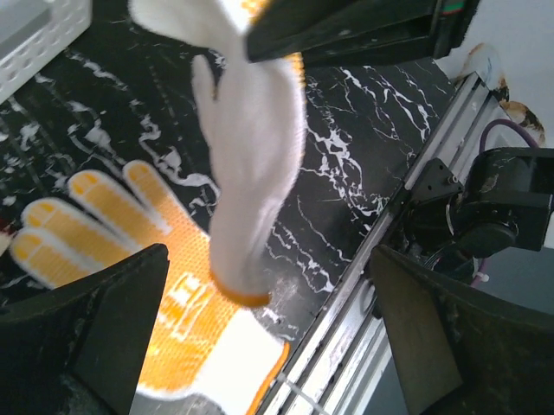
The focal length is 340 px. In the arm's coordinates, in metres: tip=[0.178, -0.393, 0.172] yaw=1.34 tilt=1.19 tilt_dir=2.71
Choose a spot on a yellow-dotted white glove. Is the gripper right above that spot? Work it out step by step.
Yellow-dotted white glove: at (210, 350)
Where the gripper would land: (249, 259)
Gap right in the image ≈ 0.021 m (as if seen from straight overhead; perspective puts the point's pixel left of the landing spot)
Gap up in the image ≈ -0.057 m
Image right, in the arm's axes = (cos(yaw), sin(yaw)) = (cos(1.34), sin(1.34)) = (0.229, 0.973)
Image up, in the arm's axes = (-sin(yaw), cos(yaw)) = (-0.973, 0.229)
Move = gap right × image right + gap up × image up = 0.021 × (0.229, 0.973) + (-0.057) × (-0.973, 0.229) = (0.060, 0.007) m
New position = tip + move = (0.178, -0.393) + (0.060, 0.007) = (0.238, -0.386) m
Length of the move = √(0.060² + 0.007²) = 0.060 m
Lined up (within 0.02 m)? 0.060 ≥ 0.02, so no
